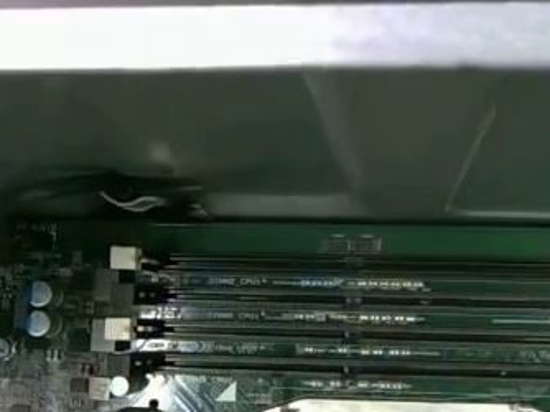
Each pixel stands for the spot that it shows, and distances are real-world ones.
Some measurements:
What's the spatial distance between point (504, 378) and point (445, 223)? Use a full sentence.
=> Point (445, 223) lies at a distance from point (504, 378) of about 49 mm.
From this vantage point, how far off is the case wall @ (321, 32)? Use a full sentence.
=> From where the picture was taken, the case wall @ (321, 32) is about 53 mm away.
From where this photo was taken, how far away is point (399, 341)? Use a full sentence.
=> The estimated depth of point (399, 341) from the camera is 188 mm.
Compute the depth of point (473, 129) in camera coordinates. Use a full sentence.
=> From the viewpoint of this photo, point (473, 129) is 108 mm away.
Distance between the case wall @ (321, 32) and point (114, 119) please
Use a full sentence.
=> distance from the case wall @ (321, 32) to point (114, 119) is roughly 84 mm
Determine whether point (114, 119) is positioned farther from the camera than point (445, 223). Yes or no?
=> no
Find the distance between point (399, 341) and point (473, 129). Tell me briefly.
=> Going straight from point (399, 341) to point (473, 129) covers 96 mm.
